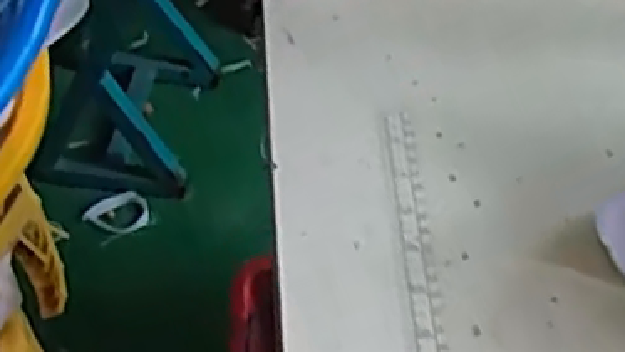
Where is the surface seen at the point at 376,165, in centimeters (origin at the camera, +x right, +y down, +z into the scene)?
(3.4, -0.6, 54.6)

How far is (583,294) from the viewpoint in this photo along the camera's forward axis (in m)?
0.50

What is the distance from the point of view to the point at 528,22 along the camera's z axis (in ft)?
2.09

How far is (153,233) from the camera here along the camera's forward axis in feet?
4.69

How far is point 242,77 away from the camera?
5.455 ft

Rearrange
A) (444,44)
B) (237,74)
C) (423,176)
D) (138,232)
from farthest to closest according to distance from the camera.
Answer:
(237,74) > (138,232) > (444,44) > (423,176)

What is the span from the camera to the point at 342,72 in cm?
60.3

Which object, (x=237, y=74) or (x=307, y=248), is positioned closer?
(x=307, y=248)

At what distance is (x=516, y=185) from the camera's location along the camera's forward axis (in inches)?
21.20

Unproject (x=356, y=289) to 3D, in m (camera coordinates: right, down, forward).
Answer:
(0.021, 0.054, 0.490)

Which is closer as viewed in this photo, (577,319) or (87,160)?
(577,319)

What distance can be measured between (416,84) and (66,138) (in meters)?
0.99

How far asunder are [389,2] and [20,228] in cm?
34.3

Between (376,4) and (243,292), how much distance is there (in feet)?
1.48

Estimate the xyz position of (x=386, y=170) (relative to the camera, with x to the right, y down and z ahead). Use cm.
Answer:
(3.9, -0.3, 54.4)

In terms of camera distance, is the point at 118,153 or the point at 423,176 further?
the point at 118,153

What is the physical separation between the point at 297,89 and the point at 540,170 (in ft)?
0.47

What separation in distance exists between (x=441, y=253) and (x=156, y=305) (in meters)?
0.84

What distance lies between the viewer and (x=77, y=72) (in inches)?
60.69

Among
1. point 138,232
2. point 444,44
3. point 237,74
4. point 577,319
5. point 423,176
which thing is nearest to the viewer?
point 577,319

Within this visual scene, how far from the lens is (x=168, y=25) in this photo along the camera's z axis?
1.54 metres

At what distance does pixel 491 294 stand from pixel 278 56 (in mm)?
204

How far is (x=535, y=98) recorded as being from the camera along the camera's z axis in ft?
1.91
